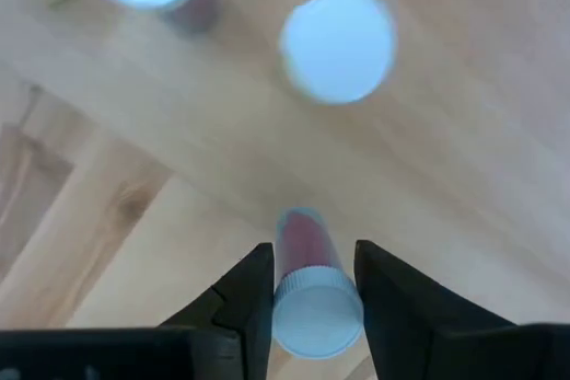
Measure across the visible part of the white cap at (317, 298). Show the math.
Physical span ≈ 2.4 cm
Edge pixels: (317, 266), (317, 358)
Apparent span = 358 − 266 = 92 px
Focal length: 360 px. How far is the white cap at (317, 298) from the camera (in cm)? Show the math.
Depth = focal length × physical span ÷ apparent span = 360 × 2.4 ÷ 92 = 9.4 cm
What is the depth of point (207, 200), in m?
0.202
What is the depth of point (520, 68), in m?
0.151
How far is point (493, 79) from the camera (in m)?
0.152
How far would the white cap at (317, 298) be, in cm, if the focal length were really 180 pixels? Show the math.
Depth = focal length × physical span ÷ apparent span = 180 × 2.4 ÷ 92 = 4.7 cm
